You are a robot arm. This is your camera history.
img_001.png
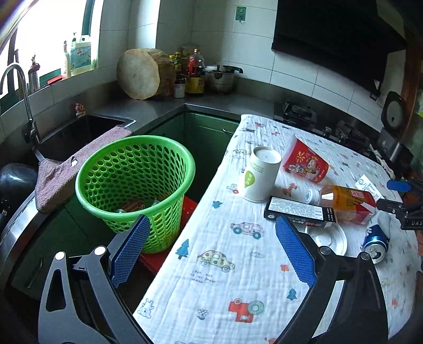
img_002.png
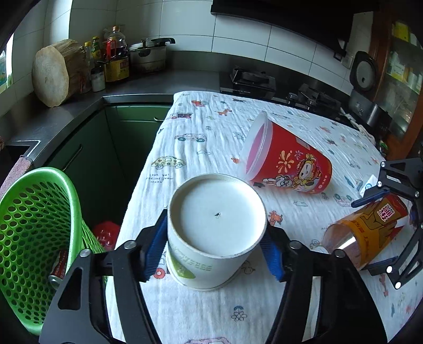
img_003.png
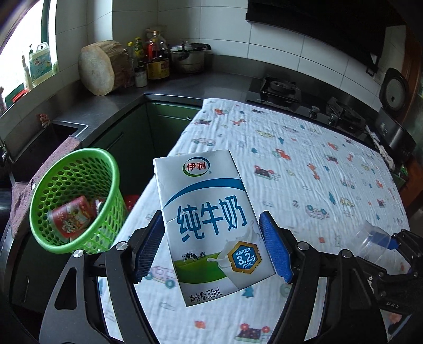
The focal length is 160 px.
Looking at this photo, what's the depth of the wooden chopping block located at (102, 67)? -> 50.1 centimeters.
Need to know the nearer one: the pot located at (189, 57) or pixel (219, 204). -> Pixel (219, 204).
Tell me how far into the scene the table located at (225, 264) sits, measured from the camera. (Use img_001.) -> 19.4 centimeters.
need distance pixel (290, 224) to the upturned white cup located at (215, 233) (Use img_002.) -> 13.3 centimeters.
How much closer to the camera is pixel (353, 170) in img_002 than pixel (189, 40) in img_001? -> 68.4 centimeters.
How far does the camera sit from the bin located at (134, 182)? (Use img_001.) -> 46.5 centimeters.
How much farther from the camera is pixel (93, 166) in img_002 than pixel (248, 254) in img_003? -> 38.2 centimeters.
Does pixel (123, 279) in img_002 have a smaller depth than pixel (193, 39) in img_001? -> Yes.
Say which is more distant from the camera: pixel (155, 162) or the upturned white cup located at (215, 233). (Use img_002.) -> Pixel (155, 162).
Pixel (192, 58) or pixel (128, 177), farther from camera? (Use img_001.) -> Pixel (192, 58).
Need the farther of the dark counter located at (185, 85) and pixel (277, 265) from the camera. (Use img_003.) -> The dark counter located at (185, 85).
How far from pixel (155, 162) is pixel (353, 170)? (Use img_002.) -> 40.4 centimeters.
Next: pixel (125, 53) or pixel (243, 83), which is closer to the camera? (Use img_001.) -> Pixel (125, 53).
